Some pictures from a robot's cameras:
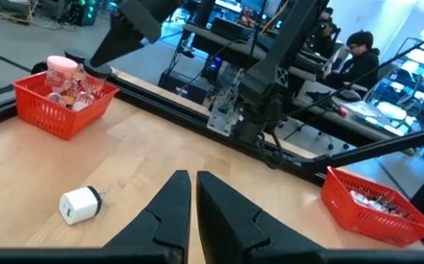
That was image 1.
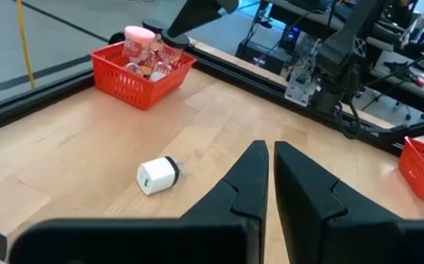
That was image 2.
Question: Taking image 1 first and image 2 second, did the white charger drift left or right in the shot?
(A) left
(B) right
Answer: B

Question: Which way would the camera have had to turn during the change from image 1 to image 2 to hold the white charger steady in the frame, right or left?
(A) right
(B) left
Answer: A

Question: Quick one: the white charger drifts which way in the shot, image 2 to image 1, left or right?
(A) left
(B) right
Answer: A

